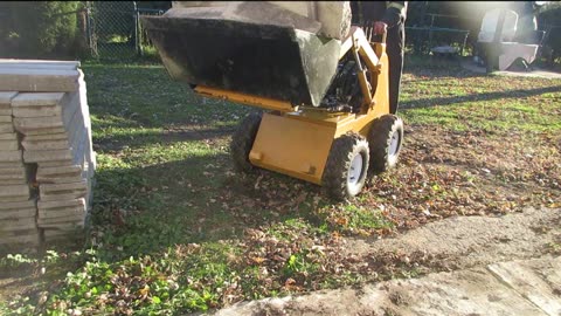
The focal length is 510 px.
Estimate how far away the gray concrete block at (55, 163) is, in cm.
371.9
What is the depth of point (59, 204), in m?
3.79
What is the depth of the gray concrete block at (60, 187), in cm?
376.6
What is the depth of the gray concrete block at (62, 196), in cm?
378.3
